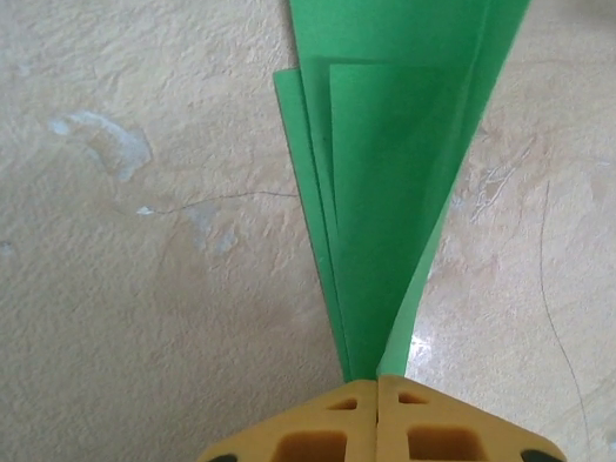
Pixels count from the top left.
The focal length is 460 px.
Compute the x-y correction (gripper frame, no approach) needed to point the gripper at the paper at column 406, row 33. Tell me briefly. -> Go 0.007 meters right and 0.067 meters up.
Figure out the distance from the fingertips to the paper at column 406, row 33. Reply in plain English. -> Straight-line range from the fingertips to the paper at column 406, row 33: 0.081 meters.
